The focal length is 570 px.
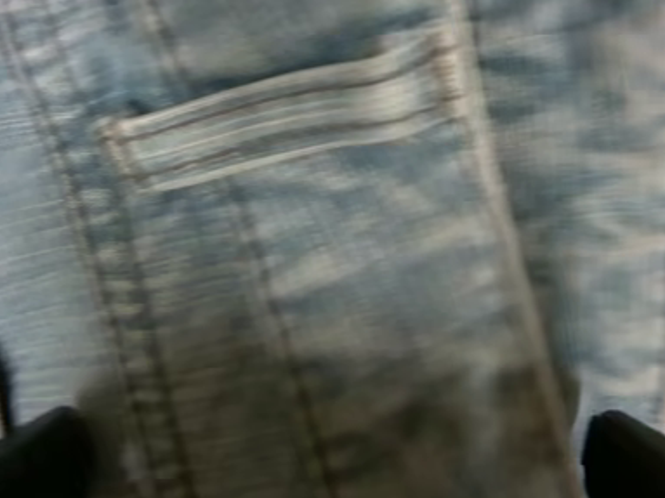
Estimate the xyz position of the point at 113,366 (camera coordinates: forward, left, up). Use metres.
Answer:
(0.095, 0.037, -0.020)

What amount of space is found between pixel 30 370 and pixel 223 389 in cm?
3.5

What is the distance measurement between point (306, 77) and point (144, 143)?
0.03 m

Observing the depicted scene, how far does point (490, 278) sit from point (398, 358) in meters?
0.02

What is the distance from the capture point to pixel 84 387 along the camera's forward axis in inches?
3.83

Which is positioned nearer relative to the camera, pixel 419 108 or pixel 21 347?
pixel 419 108

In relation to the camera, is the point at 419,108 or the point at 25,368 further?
the point at 25,368

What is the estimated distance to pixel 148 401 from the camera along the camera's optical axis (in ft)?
0.31

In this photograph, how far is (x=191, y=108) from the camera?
8.1cm

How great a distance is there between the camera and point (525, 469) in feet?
0.29

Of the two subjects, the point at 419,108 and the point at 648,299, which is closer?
the point at 419,108

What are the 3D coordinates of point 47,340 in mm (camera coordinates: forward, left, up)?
(97, 49, -16)

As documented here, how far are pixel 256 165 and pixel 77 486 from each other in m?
0.06

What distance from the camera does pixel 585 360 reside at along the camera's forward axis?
0.10 meters

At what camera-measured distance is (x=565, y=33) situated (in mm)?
92

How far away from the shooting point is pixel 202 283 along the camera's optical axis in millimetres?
90

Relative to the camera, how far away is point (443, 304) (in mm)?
86

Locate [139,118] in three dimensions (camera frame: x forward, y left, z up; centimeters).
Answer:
(8.3, 2.9, 1.9)

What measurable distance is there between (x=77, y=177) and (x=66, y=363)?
0.03 m

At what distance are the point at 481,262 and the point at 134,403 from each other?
62 millimetres

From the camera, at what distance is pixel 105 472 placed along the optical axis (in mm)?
99
